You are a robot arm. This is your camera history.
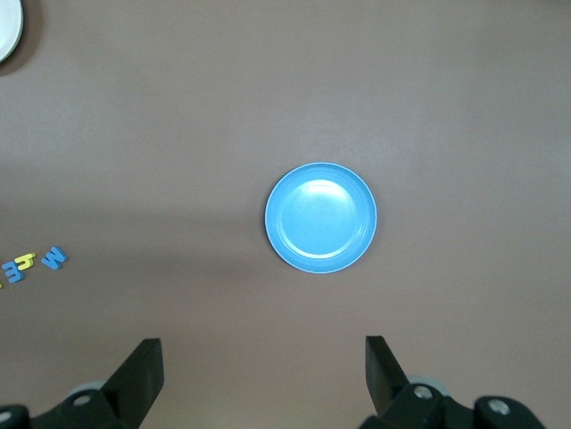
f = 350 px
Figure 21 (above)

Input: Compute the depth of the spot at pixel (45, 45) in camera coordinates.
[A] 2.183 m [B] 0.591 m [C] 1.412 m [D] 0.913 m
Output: B
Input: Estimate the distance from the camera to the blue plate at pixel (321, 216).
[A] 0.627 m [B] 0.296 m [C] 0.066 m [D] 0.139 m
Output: A
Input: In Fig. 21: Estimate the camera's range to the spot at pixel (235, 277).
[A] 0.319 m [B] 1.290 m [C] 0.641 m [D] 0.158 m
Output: C
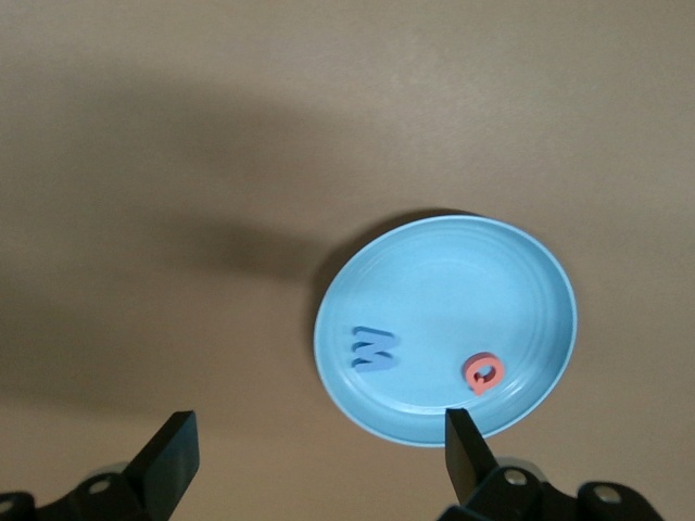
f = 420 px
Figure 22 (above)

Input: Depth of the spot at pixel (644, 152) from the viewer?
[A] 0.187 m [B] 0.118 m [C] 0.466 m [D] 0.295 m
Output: D
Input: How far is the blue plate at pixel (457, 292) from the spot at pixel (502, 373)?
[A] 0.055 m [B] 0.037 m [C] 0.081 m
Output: C
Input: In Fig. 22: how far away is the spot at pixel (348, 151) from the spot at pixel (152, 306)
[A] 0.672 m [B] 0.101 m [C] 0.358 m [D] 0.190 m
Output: D
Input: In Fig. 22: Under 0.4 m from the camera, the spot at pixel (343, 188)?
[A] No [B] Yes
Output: B
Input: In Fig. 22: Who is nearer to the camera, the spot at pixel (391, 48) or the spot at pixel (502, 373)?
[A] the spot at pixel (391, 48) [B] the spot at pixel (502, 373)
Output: A
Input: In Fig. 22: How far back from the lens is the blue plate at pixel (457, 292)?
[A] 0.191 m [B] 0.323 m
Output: B
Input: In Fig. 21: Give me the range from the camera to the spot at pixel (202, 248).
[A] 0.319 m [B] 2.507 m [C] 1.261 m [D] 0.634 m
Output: D
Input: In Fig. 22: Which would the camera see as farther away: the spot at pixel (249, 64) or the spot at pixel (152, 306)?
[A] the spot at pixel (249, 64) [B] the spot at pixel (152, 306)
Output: B
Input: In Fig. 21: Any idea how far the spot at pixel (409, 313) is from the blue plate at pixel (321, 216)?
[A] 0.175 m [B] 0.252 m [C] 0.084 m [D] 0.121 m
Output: B
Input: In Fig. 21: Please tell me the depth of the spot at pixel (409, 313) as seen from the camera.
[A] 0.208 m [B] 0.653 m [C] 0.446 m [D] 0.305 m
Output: B
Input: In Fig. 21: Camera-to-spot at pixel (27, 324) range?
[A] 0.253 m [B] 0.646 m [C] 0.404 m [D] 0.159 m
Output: B
